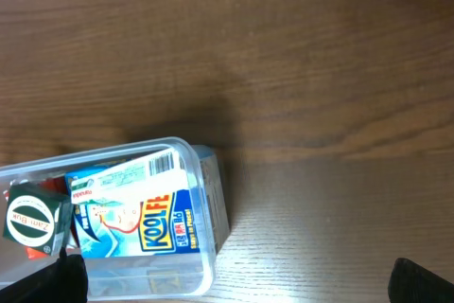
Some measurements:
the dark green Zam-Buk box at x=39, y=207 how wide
6.6 cm or so.

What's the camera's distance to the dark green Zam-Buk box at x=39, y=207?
Its depth is about 32.0 cm.

